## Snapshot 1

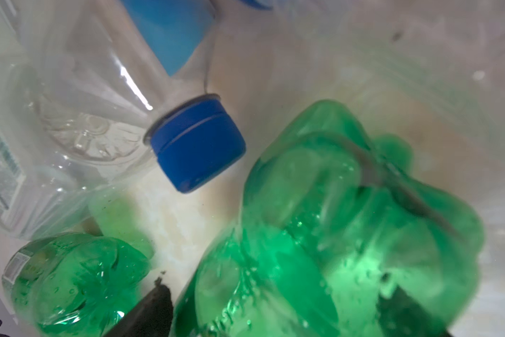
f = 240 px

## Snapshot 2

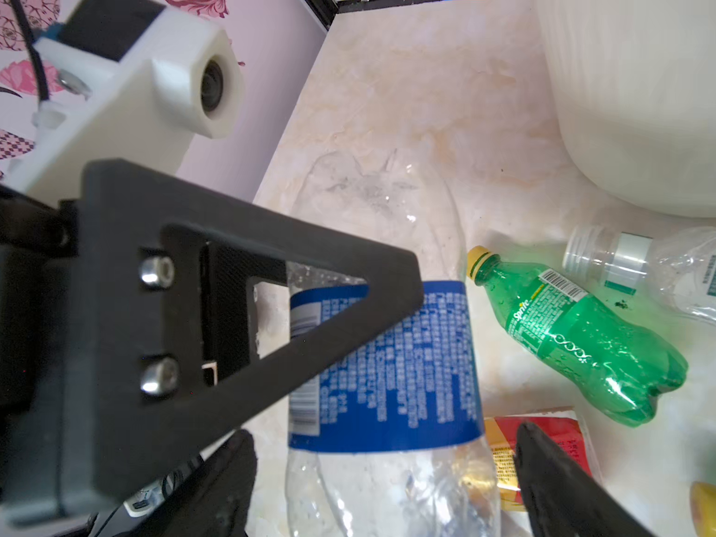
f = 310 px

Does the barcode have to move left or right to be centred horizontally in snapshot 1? right
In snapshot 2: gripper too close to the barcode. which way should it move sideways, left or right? left
